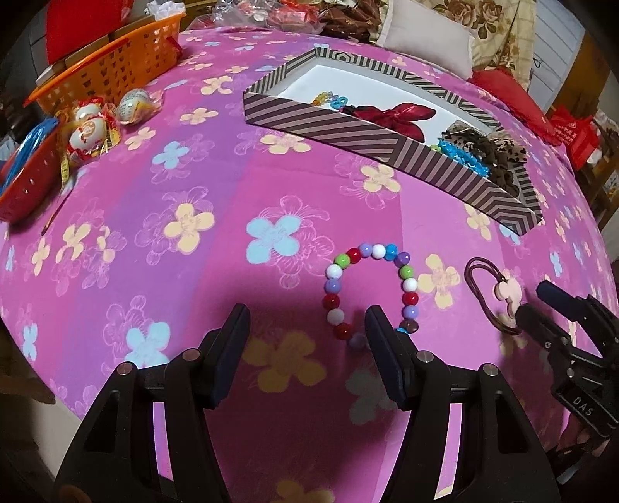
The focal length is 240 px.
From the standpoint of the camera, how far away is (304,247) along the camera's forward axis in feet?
0.50

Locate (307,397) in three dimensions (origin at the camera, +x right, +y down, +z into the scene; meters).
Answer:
(0.001, 0.077, 0.112)

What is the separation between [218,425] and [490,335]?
0.20m

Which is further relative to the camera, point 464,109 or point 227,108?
point 464,109

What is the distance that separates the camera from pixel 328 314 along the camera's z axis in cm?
13.0

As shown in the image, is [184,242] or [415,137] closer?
[184,242]

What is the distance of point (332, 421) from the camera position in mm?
106

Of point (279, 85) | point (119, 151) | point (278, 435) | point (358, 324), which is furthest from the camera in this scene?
point (279, 85)

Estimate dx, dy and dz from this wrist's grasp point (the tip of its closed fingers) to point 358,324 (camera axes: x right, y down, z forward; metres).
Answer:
(0.030, 0.007, 0.002)

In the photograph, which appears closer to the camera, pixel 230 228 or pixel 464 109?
pixel 230 228

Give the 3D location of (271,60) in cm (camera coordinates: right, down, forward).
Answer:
(-6.2, -34.0, 31.7)

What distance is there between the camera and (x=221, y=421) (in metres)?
0.10

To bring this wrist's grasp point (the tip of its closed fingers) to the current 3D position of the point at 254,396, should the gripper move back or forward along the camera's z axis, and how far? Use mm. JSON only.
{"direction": "back", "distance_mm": 22}

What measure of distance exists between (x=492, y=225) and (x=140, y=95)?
1.365ft

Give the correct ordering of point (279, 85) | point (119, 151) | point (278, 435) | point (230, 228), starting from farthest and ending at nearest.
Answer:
point (279, 85), point (119, 151), point (230, 228), point (278, 435)

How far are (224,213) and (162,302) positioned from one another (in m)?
0.07

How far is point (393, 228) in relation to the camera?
16.7cm

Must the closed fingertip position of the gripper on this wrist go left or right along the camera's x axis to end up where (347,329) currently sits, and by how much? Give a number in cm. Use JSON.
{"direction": "right", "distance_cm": 2.3}

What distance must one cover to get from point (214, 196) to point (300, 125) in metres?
0.10

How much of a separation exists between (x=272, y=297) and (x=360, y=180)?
119 mm

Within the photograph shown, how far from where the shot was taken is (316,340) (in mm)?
127

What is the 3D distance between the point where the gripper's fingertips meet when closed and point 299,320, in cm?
0.5

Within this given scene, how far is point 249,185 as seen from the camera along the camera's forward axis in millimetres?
173

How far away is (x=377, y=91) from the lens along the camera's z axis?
27.5cm

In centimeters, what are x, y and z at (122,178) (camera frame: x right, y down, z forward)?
(-17.3, -7.1, 16.8)

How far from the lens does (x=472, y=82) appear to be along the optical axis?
1.801ft

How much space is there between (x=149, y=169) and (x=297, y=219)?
149mm
